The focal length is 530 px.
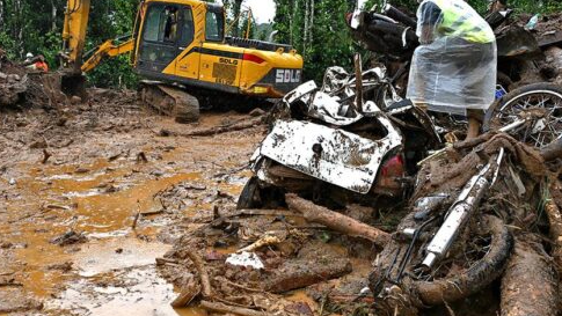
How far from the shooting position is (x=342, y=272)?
13.4ft

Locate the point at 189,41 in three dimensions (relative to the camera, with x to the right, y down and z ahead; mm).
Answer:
(-2111, -2696, 12041)

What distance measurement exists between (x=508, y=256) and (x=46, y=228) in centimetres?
420

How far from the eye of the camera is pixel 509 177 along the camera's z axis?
12.6ft

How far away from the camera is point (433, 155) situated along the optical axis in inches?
177

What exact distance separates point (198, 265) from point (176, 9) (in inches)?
359

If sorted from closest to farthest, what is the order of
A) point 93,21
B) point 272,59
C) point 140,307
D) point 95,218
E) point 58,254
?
1. point 140,307
2. point 58,254
3. point 95,218
4. point 272,59
5. point 93,21

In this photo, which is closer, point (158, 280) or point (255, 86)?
point (158, 280)

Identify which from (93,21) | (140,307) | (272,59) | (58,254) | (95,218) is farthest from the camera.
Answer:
(93,21)

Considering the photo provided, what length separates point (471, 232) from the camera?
3.44 m

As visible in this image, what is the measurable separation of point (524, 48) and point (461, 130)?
1452 mm

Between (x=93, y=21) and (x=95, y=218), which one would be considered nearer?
(x=95, y=218)

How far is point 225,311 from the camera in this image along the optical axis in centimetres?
353

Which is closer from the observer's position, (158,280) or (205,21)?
(158,280)

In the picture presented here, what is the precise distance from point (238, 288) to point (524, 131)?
2720 mm

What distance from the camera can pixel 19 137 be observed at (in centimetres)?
963

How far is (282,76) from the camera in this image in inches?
489

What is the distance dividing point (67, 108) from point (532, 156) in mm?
11492

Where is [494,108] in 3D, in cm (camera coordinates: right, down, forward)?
(195, -46, 490)

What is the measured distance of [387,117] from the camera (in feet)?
15.8

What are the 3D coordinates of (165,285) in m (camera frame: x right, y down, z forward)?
(-0.87, 0.96, 3.96)

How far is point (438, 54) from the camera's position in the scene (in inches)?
202

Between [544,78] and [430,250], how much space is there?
3.96 meters
